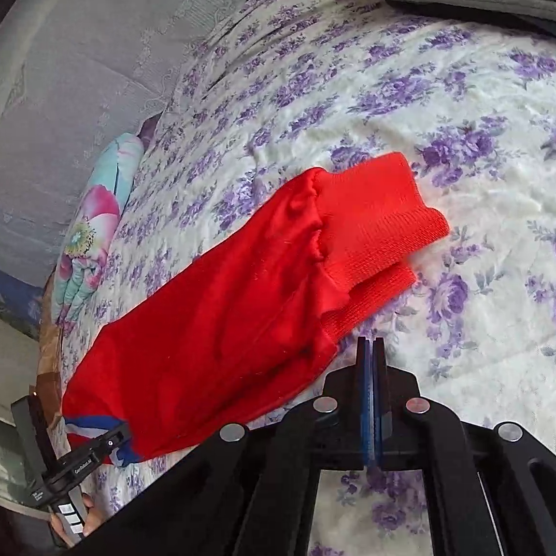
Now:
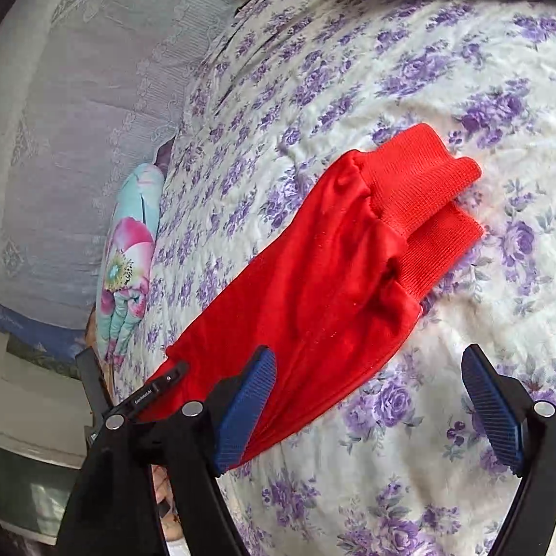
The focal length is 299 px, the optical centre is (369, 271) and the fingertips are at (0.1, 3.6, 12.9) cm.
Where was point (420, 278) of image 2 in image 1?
[343, 320]
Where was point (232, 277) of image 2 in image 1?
[176, 271]
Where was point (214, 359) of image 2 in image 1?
[147, 350]
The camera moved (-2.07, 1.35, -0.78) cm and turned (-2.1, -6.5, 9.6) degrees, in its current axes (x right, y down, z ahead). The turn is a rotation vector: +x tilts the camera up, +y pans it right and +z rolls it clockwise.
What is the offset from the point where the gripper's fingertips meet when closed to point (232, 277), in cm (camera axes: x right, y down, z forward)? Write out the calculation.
Same point in image 1: (176, 271)
Lens distortion: too large to triangulate
Depth by eye ~ 27.4 cm
Right of the camera ~ -13.6 cm
Down from the camera ~ 0.6 cm
From the fingertips = (right, down, depth) - fingertips = (-13.6, 0.6, 27.4) - (0.1, 3.6, 12.9) = (-13.7, -3.0, 14.5) cm
Between the fingers? no
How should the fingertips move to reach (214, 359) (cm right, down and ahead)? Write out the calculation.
Same point in image 1: (147, 350)
Lens distortion: too large to triangulate
Depth by eye ~ 25.7 cm
Right of the camera ~ -15.4 cm
Down from the camera ~ 8.7 cm
From the fingertips = (right, down, depth) - fingertips = (-15.4, 8.7, 25.7) - (0.1, 3.6, 12.9) = (-15.5, 5.1, 12.8) cm
Between the fingers? no
